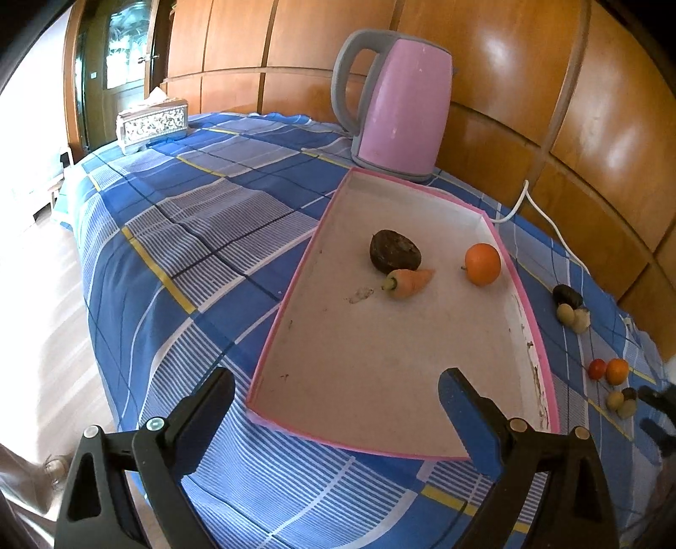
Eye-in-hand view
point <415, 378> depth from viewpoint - 15.3 cm
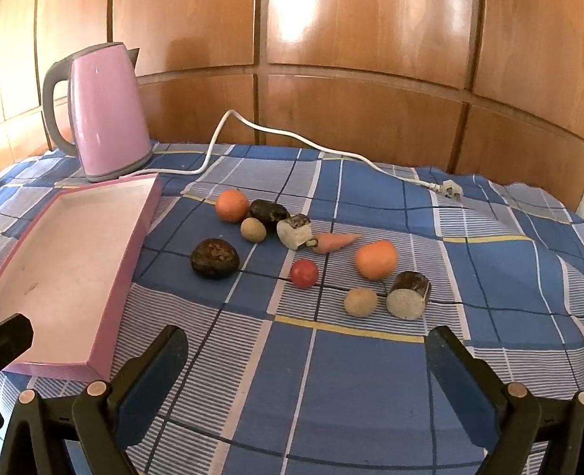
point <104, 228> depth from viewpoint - 31.5 cm
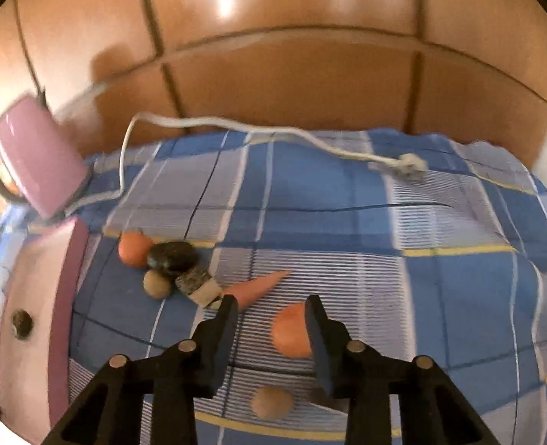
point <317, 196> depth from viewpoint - 24.6 cm
